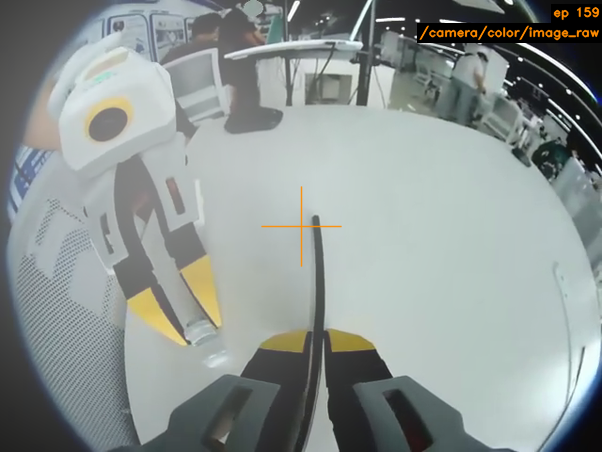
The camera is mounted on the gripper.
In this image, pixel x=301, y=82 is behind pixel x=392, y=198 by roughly 102.7 cm.
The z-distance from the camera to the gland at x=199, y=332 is 10.2 cm.
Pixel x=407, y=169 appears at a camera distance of 22.8 cm.
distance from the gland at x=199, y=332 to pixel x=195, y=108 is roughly 125.9 cm
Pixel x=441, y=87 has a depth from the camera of 212.0 cm.
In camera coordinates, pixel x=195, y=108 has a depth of 85.6 cm.
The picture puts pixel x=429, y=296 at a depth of 13.4 cm.
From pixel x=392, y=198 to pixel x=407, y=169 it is 7.1 cm.
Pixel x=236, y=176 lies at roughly 21.4 cm from the camera.
